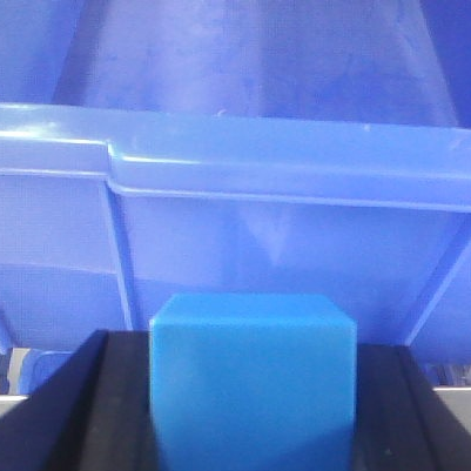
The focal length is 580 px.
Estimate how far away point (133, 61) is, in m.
0.48
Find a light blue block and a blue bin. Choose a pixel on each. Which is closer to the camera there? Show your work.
Light blue block: at (255, 369), depth: about 9.4 cm
Blue bin: at (432, 184), depth: about 18.2 cm
Comparison: 9.4 < 18.2
Answer: light blue block
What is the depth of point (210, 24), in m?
0.52
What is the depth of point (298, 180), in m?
0.18
